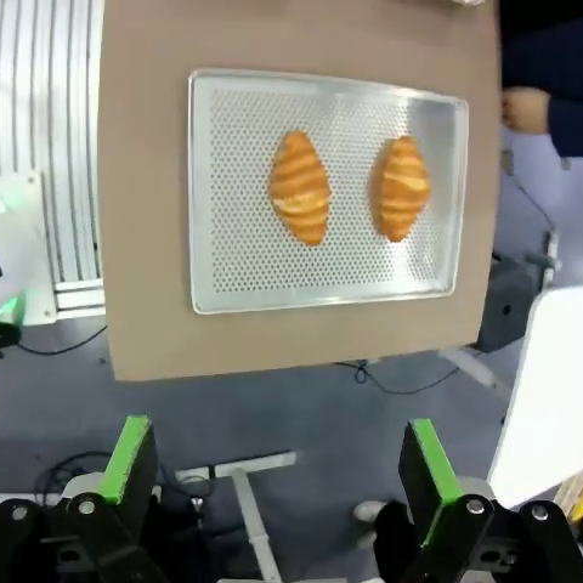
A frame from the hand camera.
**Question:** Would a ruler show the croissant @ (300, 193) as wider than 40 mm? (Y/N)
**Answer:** Y

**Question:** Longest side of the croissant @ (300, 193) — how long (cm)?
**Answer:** At full length, the croissant @ (300, 193) measures close to 13.7 cm.

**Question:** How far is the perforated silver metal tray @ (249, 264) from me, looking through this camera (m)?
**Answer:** The estimated depth of the perforated silver metal tray @ (249, 264) from the camera is 0.573 m.

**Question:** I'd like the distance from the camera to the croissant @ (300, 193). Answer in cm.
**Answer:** Relative to the camera, the croissant @ (300, 193) sits at a depth of 51.7 cm.

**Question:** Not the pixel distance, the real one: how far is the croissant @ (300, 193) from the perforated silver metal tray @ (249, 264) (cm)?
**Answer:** The Euclidean distance from the croissant @ (300, 193) to the perforated silver metal tray @ (249, 264) measures 11.7 cm.

